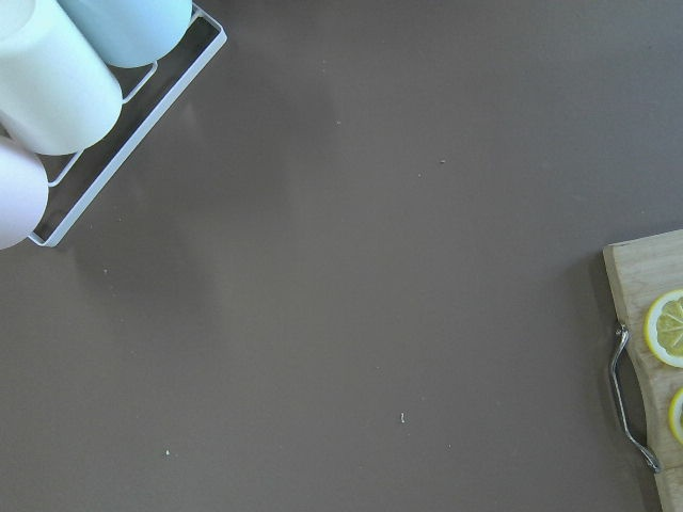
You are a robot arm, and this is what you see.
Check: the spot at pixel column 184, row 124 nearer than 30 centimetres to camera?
No
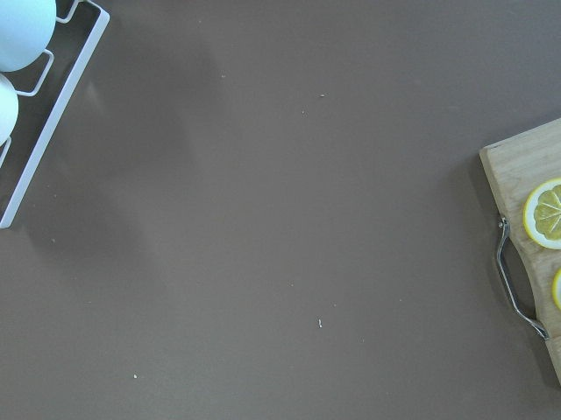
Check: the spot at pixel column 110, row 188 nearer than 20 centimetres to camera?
No
